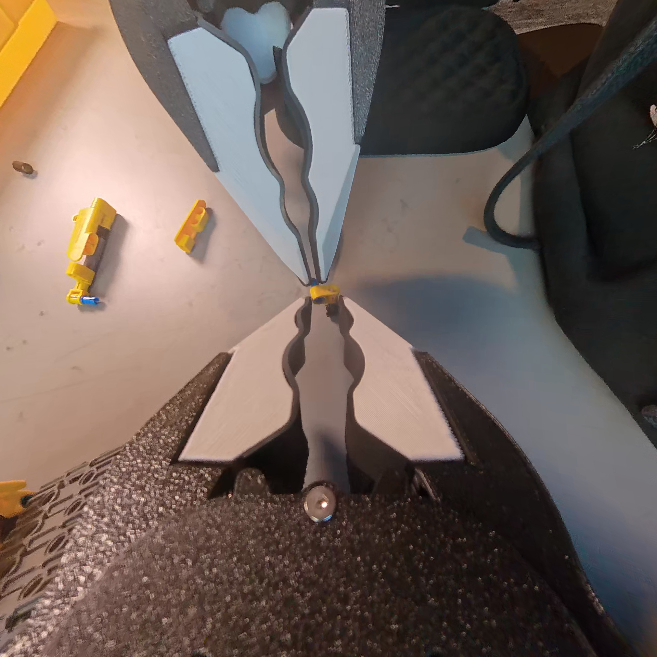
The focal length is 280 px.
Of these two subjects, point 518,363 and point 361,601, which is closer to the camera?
point 361,601

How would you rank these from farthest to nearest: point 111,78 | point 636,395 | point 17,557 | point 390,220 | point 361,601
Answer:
point 111,78 > point 390,220 > point 636,395 > point 17,557 > point 361,601

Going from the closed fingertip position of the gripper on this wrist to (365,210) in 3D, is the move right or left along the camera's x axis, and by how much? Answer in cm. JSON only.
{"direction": "right", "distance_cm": 2.6}

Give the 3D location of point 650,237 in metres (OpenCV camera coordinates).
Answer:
(0.150, -0.043, 0.128)

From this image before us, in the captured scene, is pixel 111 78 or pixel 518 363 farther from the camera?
pixel 111 78

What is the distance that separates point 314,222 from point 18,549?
0.537 ft

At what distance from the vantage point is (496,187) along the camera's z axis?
0.16 m

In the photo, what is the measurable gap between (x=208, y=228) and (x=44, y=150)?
15.4 centimetres

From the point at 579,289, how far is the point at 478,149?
0.12 metres

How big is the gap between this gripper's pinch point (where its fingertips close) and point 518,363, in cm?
11.6

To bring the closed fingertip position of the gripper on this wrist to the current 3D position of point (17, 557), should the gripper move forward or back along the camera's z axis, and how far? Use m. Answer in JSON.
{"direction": "back", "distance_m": 0.061}

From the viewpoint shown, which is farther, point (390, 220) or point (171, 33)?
point (390, 220)

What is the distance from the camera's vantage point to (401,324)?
169mm

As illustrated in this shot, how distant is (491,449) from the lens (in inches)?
2.60

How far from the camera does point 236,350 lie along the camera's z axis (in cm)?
9.7

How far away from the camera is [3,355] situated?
17.1cm

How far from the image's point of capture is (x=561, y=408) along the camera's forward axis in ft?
0.50

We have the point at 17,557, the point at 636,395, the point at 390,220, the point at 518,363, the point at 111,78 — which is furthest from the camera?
the point at 111,78

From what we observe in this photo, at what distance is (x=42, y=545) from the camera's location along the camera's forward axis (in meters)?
0.09

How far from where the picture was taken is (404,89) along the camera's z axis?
0.627 ft

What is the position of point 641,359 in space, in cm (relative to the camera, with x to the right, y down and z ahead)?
(14.1, 1.4, 12.4)

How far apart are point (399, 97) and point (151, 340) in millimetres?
231

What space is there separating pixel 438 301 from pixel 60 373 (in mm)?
236

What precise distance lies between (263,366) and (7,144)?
0.31 metres

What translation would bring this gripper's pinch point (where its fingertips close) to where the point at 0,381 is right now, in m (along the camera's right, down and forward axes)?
(-0.199, 0.046, 0.014)

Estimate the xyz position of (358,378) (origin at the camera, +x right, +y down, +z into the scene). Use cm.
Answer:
(1.2, 1.9, 10.5)

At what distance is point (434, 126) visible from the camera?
0.19 m
